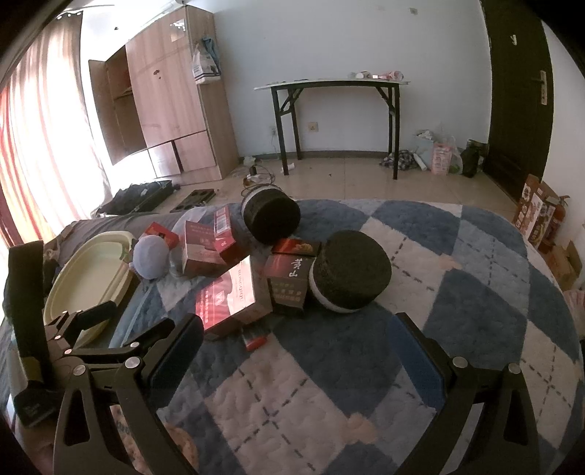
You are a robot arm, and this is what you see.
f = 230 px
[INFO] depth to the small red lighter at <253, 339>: 0.25 meters
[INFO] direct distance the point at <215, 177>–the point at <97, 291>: 1.85 meters
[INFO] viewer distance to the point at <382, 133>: 1.88 meters
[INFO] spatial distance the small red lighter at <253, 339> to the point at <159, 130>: 2.32 meters
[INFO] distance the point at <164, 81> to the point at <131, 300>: 2.10 meters
